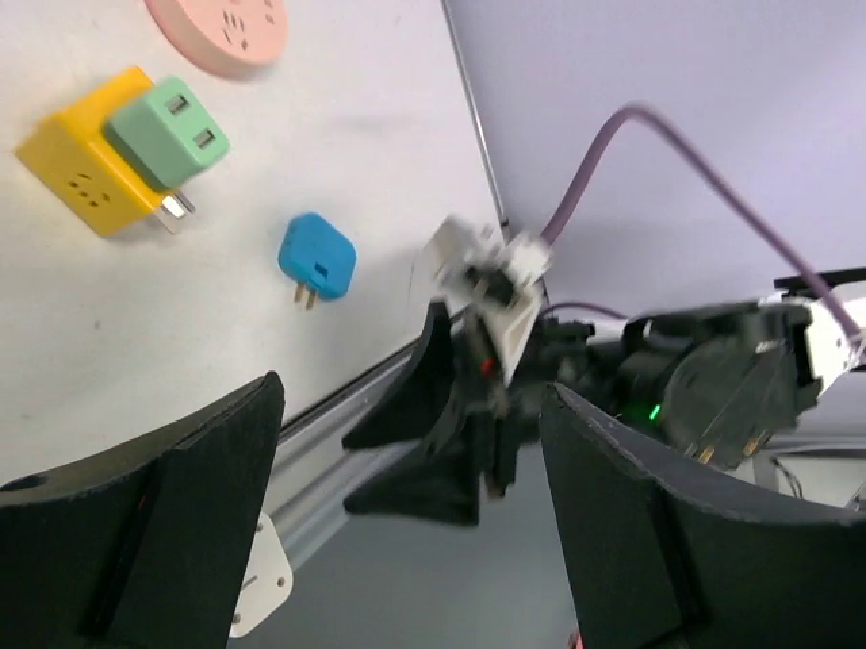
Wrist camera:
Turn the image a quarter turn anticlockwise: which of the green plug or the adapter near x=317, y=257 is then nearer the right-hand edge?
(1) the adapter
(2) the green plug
(1) the adapter
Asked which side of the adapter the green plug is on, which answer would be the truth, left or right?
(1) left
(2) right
(1) left
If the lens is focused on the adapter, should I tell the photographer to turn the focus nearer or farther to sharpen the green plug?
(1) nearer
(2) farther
(1) nearer
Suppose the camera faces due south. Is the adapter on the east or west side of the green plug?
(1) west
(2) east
(1) west
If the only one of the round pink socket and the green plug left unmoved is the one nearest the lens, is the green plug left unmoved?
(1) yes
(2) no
(1) yes
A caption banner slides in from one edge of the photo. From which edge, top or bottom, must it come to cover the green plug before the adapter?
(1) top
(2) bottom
(1) top
